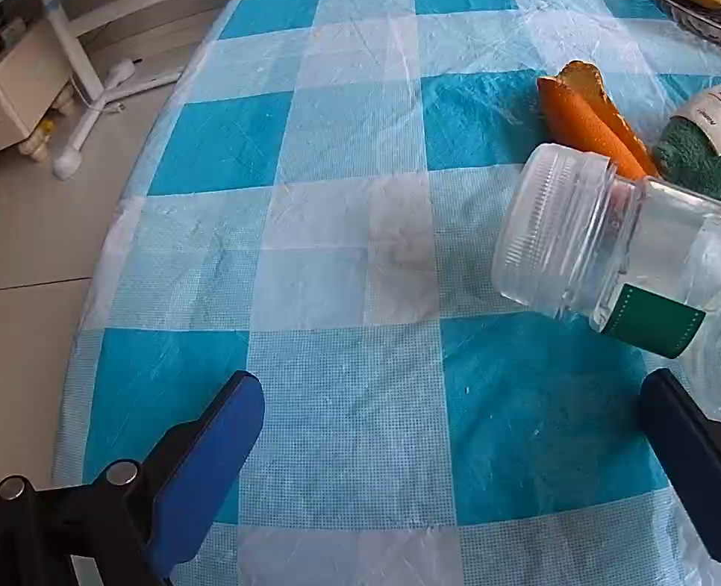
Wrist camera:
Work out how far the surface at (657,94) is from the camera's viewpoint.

Depth: 0.151 m.

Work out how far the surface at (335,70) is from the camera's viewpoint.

Depth: 0.187 m.

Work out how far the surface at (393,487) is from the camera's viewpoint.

Depth: 0.104 m.

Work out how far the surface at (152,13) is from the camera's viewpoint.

Depth: 1.027 m.

